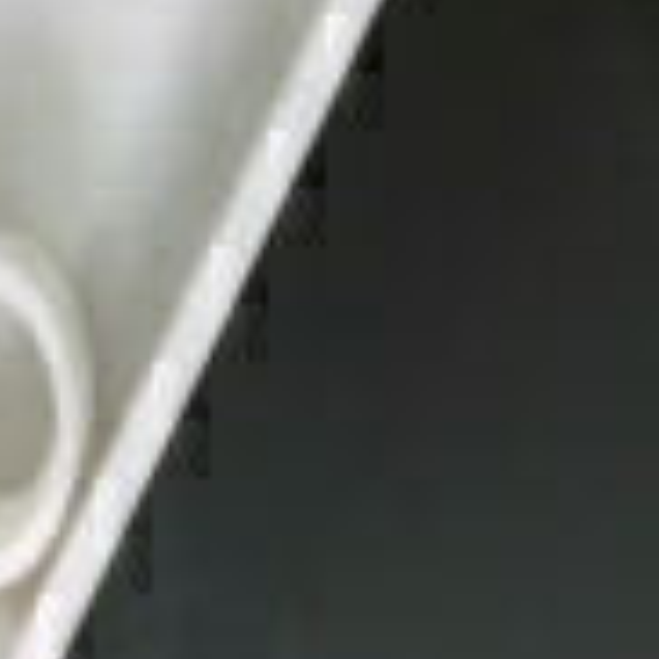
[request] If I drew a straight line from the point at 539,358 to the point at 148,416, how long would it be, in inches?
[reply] About 3 in.
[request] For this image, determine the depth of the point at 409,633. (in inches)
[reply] About 9 in from the camera.
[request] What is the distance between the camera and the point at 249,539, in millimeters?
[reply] I'd say 227 mm.
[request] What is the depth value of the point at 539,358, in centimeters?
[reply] 23 cm from the camera.
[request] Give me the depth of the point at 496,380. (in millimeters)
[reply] Roughly 230 mm.
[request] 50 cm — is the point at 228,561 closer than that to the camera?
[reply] Yes
